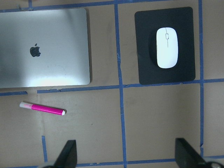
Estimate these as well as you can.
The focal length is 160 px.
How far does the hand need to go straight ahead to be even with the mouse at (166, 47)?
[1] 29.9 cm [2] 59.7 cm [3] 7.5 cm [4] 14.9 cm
1
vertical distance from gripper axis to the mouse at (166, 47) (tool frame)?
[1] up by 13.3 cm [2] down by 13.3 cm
1
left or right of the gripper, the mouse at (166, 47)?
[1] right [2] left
1
